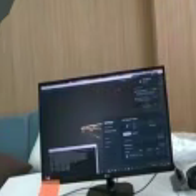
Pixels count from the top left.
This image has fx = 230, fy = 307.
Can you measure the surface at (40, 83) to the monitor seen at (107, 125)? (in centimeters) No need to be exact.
32 centimeters
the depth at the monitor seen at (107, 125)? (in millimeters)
963 millimeters
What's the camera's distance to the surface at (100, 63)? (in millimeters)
2679 millimeters
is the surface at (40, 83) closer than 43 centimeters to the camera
no
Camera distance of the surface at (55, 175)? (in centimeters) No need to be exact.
98 centimeters
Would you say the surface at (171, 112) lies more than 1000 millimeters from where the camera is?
yes
